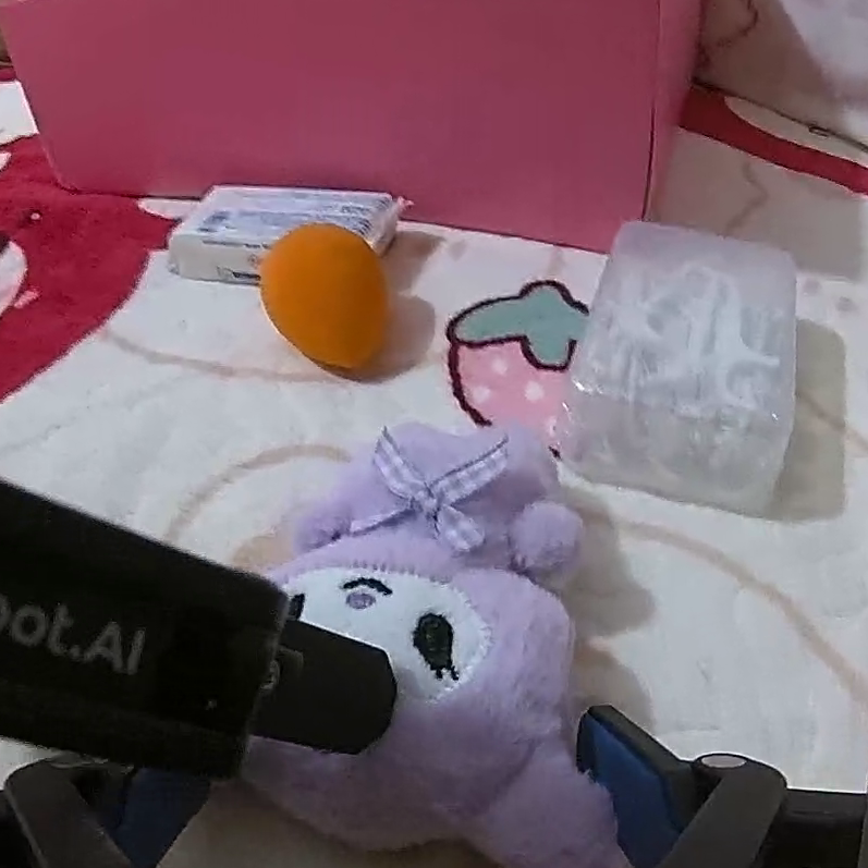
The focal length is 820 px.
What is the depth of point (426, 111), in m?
0.259
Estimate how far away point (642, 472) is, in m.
0.204
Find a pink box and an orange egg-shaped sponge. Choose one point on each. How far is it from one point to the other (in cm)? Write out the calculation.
Pink box: at (366, 34), depth: about 24.0 cm
Orange egg-shaped sponge: at (324, 285), depth: about 23.9 cm
Gap across the image: about 9.7 cm
Depth gap = 24.0 - 23.9 = 0.1 cm
Distance = sqrt(gap across the image^2 + depth gap^2) = sqrt(9.7^2 + 0.1^2) = 9.7 cm
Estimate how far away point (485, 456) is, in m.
0.151
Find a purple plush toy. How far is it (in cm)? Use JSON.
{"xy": [414, 550], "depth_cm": 14.5}
